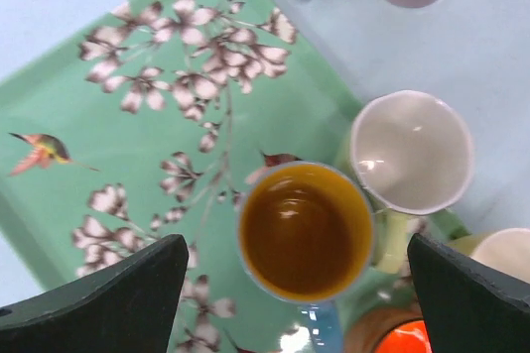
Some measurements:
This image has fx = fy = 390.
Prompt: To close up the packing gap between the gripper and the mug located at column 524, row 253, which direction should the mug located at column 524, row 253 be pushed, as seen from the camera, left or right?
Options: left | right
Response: left

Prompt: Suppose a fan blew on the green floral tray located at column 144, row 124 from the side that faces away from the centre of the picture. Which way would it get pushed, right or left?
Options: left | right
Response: right

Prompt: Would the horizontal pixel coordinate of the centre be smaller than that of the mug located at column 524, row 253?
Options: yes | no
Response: yes

